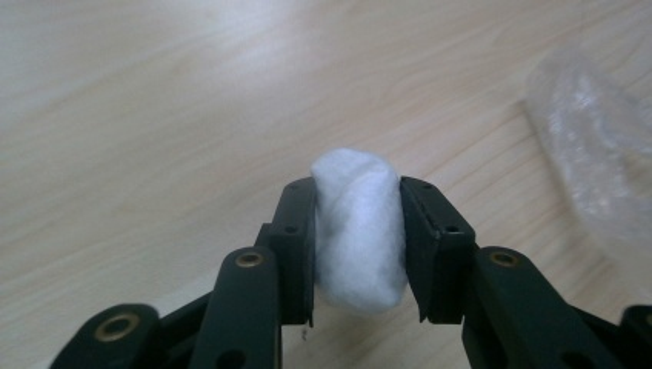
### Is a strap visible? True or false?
False.

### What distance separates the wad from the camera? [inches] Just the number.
3.6

